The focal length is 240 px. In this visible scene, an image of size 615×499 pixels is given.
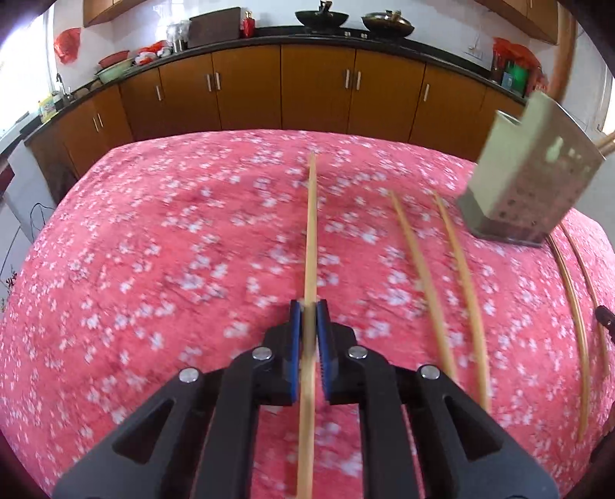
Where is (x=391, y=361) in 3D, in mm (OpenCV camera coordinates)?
(47, 60, 113)

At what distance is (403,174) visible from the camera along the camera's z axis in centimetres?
22.0

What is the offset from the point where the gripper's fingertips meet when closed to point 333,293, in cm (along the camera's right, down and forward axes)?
(1.6, -0.9, 0.8)

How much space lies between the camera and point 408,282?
0.144 m

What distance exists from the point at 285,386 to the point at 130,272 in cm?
14.5

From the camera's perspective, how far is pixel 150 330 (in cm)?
11.5

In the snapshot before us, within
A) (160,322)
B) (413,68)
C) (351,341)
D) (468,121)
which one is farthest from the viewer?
(468,121)

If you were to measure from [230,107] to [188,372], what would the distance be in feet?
4.795

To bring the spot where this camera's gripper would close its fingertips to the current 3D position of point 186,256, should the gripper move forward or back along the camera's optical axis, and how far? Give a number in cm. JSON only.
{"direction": "forward", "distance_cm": 2.0}

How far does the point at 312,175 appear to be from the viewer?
205 millimetres

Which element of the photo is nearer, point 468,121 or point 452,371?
point 452,371

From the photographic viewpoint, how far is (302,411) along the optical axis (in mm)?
94

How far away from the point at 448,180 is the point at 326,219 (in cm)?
16.4

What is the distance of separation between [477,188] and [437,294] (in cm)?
11.7

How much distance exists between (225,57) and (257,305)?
1.385m

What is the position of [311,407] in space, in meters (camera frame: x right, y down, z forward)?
(0.003, 0.075, 0.095)

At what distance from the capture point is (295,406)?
0.321 feet

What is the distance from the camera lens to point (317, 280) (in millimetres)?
143

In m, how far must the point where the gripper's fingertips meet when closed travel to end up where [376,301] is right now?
0.043

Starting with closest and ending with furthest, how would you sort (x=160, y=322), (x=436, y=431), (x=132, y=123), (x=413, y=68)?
(x=436, y=431), (x=160, y=322), (x=413, y=68), (x=132, y=123)

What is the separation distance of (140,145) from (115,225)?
185 mm

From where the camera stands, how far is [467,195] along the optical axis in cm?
18.7

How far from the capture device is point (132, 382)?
0.305 ft

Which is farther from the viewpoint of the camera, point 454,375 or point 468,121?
point 468,121

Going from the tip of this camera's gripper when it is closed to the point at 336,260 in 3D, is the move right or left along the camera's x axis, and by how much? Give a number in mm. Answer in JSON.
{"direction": "right", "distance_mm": 20}

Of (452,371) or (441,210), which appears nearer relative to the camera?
(452,371)

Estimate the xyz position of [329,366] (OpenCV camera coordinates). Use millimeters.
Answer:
(8, 40, 74)
